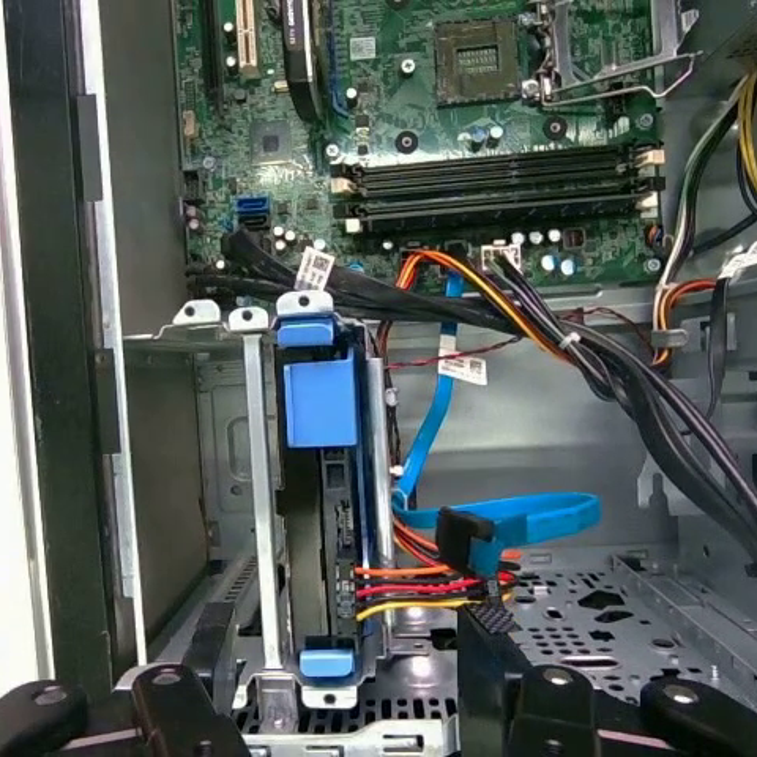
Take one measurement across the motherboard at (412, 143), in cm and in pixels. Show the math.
Actual size ≈ 24.4 cm
Opposite edges: (182, 143), (658, 143)
Apparent size = 658 - 182 = 476 px
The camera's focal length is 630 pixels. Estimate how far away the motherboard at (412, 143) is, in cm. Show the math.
Distance from the camera = focal length · actual size / apparent size = 630 · 24.4 / 476 = 32.3 cm
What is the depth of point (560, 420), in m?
0.340
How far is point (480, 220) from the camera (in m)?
0.309
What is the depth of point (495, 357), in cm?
34.3
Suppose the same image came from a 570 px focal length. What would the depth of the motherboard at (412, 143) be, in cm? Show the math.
Distance from the camera = focal length · actual size / apparent size = 570 · 24.4 / 476 = 29.2 cm
